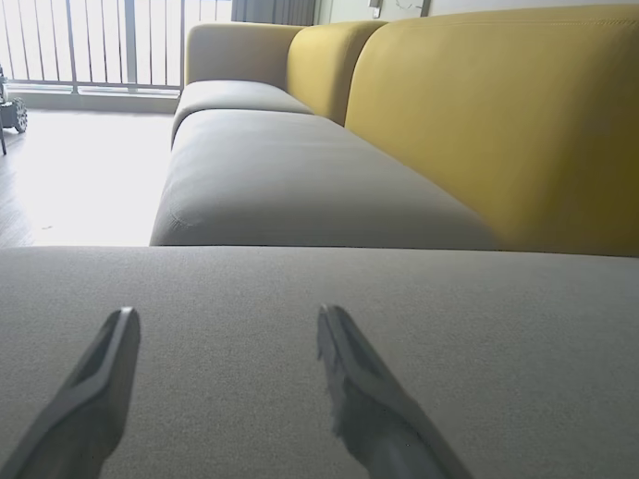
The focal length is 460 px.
Operator: Which has the larger distance to the camera, the metal balcony railing at pixel (95, 30) or the surface at (383, 109)? Answer in JSON.
Robot: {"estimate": "metal balcony railing at pixel (95, 30)"}
Operator: From the camera, how far is the surface at (325, 163)? Use cm. Answer in JSON.
Robot: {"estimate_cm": 93}
Operator: how much farther is the surface at (634, 341) compared to the surface at (35, 330)
Use cm. Answer in JSON.
Robot: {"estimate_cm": 9}
Operator: depth from camera for the surface at (344, 25)
Use cm. Answer in JSON.
Robot: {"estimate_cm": 165}
Operator: How far does the camera sit from the surface at (173, 330)? Use cm. Answer in JSON.
Robot: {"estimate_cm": 34}
